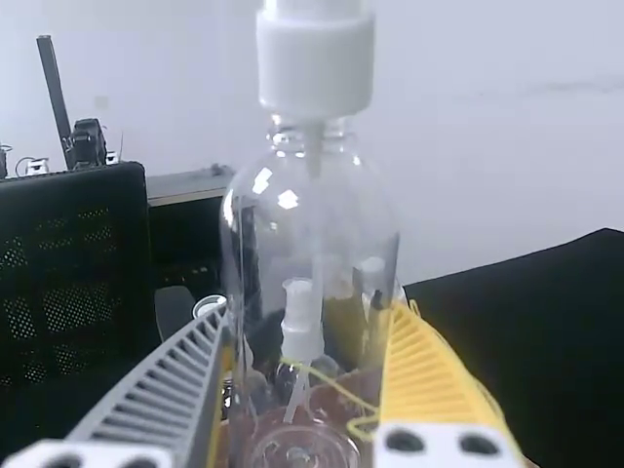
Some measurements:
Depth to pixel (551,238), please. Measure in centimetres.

76.6 cm

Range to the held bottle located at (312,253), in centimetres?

10.0 cm

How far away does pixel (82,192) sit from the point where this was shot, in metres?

0.423 m

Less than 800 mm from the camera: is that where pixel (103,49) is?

No

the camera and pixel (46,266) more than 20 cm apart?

Yes

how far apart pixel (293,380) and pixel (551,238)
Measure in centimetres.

78.9 cm

